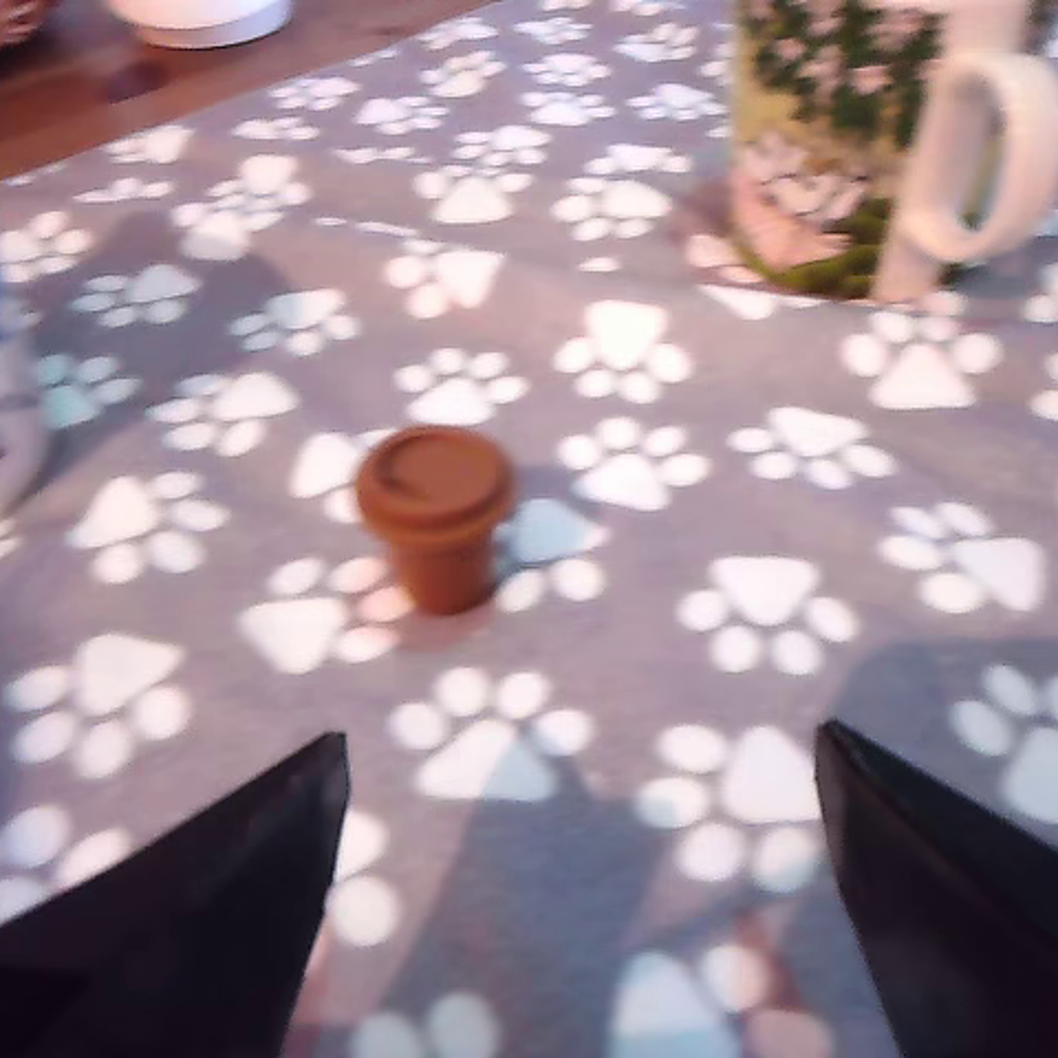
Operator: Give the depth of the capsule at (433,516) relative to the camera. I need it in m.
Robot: 0.172 metres
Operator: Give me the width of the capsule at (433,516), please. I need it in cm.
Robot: 2.5 centimetres
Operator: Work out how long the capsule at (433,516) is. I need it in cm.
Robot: 3.6 centimetres
